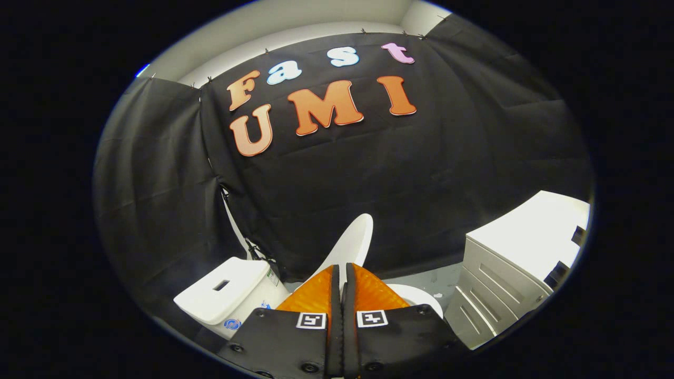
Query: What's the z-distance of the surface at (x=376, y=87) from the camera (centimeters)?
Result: 77.9 centimeters
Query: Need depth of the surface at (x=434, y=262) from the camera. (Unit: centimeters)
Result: 96.1 centimeters
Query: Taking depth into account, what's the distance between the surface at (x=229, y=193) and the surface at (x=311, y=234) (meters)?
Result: 0.751 meters
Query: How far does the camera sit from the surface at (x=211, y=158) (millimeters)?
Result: 1004 millimeters
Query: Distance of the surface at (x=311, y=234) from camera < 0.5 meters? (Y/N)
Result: N
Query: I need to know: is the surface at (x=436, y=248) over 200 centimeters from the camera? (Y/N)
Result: N
